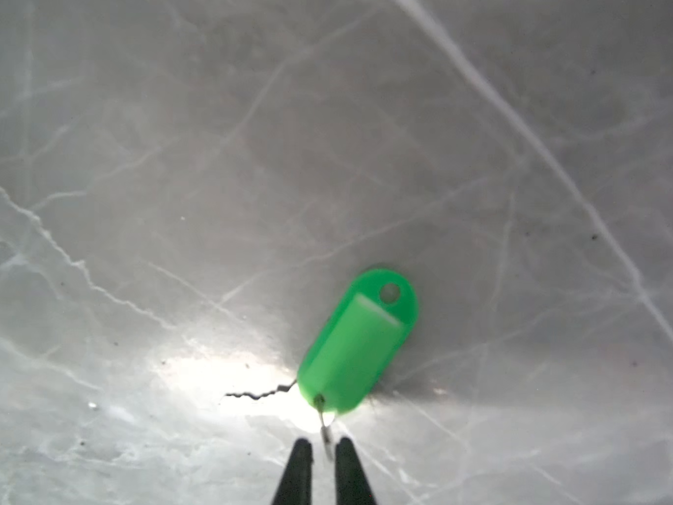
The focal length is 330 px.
Is 8 cm more than the distance from the fingertips to the green key tag?
Yes

